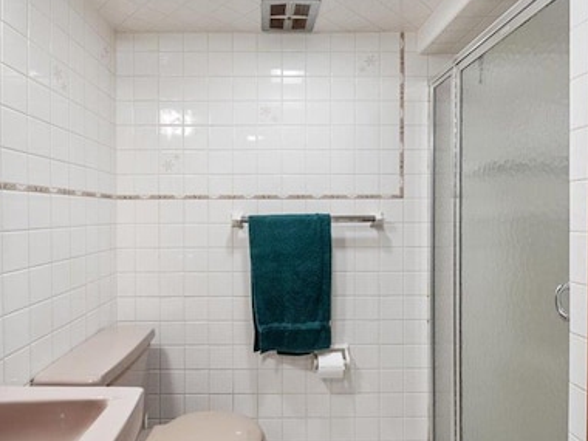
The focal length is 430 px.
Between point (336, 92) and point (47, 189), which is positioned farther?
point (336, 92)

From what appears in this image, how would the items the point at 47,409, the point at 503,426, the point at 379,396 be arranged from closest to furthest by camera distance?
the point at 47,409 < the point at 503,426 < the point at 379,396

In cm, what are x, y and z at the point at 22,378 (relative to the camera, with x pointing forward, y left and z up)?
(129, 74, -44)

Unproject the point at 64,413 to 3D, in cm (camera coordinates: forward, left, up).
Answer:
(95, 47, -41)

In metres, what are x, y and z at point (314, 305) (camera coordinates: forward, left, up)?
(1.85, -0.10, -0.37)

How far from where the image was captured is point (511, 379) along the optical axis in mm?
1205

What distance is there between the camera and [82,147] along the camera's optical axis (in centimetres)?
169

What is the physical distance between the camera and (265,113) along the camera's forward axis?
1.95 meters

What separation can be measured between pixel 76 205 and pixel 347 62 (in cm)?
122

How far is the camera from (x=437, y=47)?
5.93 ft

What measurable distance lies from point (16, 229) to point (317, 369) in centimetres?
117

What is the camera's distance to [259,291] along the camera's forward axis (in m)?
1.84

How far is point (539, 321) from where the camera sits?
1063 millimetres

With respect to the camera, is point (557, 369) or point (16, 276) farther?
point (16, 276)

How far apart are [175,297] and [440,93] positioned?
1.44 meters

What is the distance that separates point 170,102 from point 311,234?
33.0 inches

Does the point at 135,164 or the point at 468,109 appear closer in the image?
the point at 468,109

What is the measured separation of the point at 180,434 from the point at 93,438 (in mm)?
765

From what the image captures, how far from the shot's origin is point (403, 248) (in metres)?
1.89

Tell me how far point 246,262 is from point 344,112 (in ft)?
2.59

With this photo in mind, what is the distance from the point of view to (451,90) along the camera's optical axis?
1.67 m

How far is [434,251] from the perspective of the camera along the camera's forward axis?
1845 millimetres

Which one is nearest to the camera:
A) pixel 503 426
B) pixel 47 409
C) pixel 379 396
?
pixel 47 409
